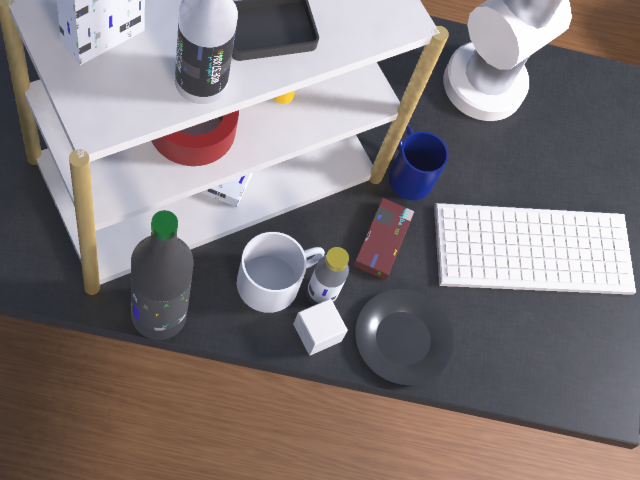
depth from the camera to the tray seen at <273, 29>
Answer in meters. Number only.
1.21
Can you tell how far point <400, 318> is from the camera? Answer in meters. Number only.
1.49
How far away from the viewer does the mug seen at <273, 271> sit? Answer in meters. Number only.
1.49
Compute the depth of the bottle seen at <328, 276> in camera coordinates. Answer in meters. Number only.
1.40
